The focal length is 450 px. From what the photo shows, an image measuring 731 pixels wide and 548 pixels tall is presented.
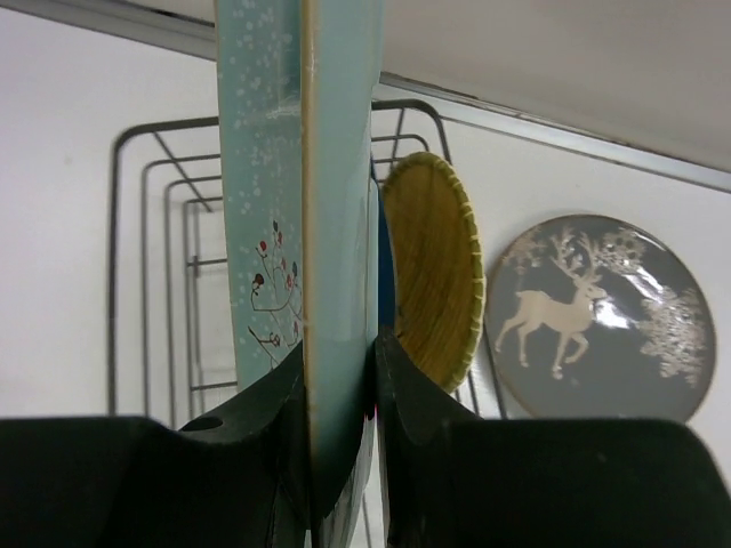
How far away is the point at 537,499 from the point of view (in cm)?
3.0

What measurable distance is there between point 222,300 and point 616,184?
1.380 feet

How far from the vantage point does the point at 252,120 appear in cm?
18.1

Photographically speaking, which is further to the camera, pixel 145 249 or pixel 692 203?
pixel 692 203

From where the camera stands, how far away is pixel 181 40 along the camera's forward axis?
1.630 ft

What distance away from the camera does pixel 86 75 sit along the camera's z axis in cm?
47.8

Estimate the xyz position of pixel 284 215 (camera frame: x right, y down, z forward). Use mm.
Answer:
(-33, -25, 183)

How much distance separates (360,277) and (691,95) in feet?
1.56

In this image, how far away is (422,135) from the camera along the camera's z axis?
1.573 feet

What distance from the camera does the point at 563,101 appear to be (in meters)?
0.47

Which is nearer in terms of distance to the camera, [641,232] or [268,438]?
[268,438]

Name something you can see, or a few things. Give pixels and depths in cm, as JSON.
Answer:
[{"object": "pale mint rectangular dish", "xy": [308, 171], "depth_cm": 9.1}, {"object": "grey deer plate", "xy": [600, 320], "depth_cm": 42.5}, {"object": "dish rack", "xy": [113, 263], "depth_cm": 42.2}]

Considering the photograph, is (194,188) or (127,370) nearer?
(127,370)

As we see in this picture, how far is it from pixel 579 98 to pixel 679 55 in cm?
9.1

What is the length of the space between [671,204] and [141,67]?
0.59 m

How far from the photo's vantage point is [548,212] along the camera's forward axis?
46.2cm

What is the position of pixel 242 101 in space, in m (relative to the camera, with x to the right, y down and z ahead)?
(-0.051, -0.071, 0.182)

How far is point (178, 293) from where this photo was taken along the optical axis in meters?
0.42
